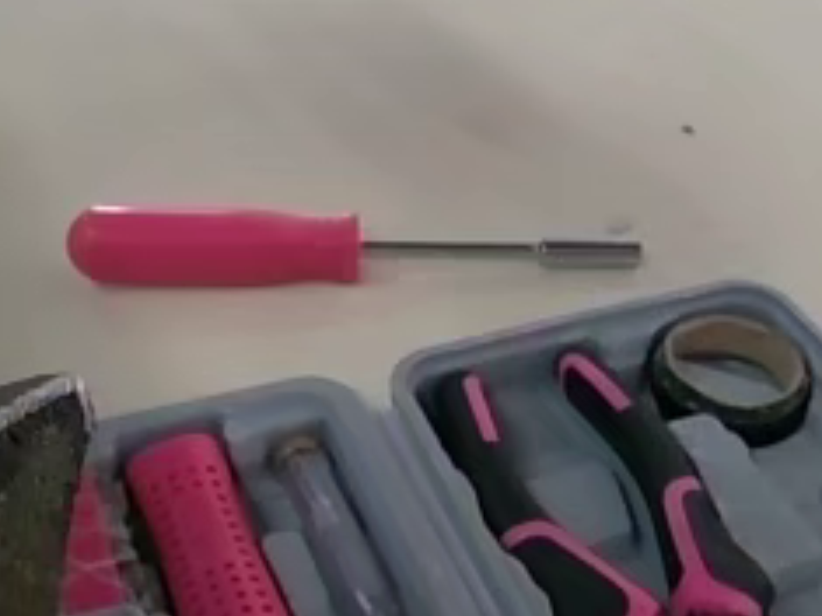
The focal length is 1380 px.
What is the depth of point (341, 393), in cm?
34.3
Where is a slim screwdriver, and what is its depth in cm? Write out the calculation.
Location: (120, 246)
Edges: (68, 246), (641, 246)
Apparent size = 641 − 68 = 573 px
Actual size ≈ 17.7 cm
Distance = focal length × actual size ÷ apparent size = 1380 × 17.7 ÷ 573 = 42.6 cm
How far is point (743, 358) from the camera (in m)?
0.38
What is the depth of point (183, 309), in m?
0.41
